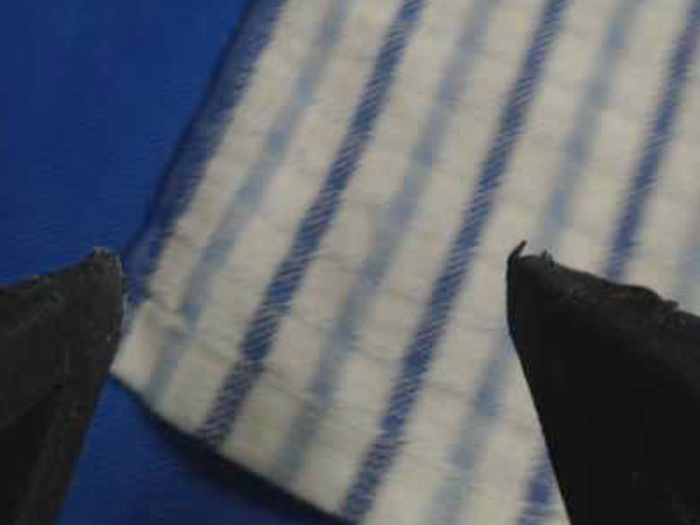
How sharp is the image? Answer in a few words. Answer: Blurry and soft
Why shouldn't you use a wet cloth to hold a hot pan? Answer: Water conducts heat quickly and can turn to steam, so you could get burned.
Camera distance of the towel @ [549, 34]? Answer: Approx. 22.3 centimeters.
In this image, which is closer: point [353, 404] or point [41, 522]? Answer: Point [41, 522].
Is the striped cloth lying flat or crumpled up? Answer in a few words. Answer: Lying mostly flat
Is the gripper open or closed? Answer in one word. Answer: Open
